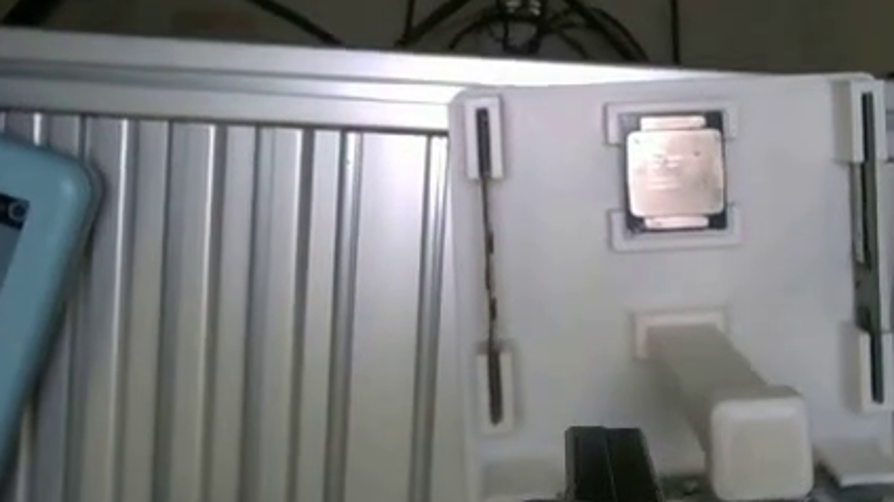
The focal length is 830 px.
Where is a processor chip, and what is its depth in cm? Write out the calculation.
Location: (671, 150)
Endpoints: (673, 114), (677, 228)
Size in pixels = √((677 − 673)² + (228 − 114)²) = 114 px
Actual size ≈ 4.9 cm
Distance = focal length × actual size ÷ size in pixels = 830 × 4.9 ÷ 114 = 35.7 cm
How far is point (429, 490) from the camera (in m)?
0.381
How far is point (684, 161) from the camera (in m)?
0.359
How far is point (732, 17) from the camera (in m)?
1.220
